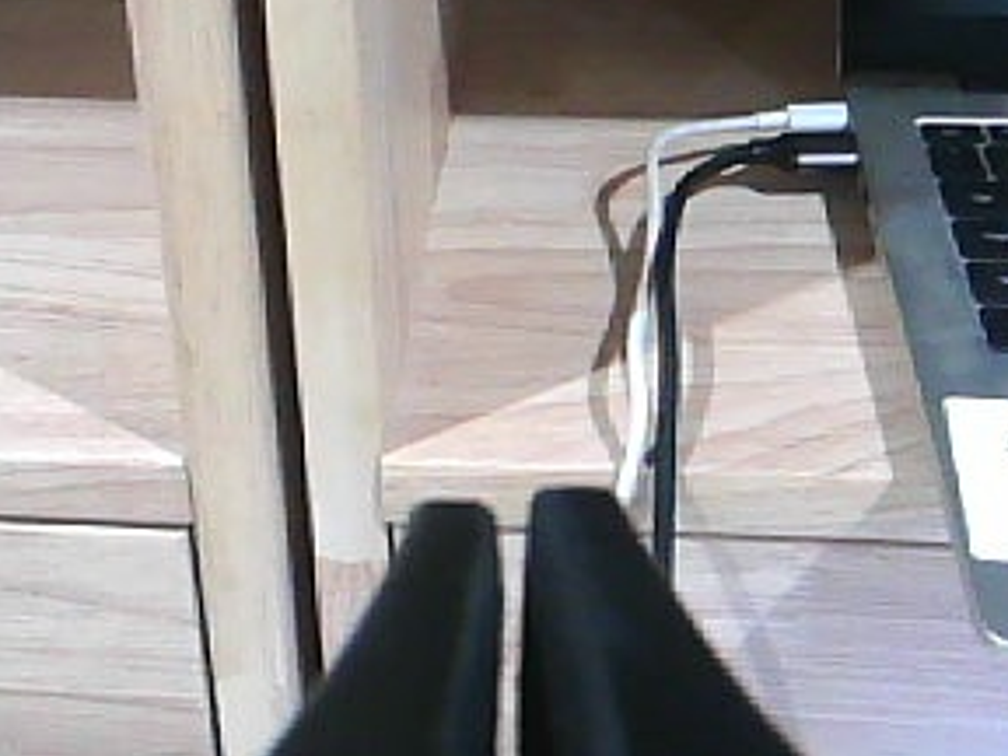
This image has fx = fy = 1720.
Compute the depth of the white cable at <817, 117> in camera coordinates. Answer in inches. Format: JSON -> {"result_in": 19.2}
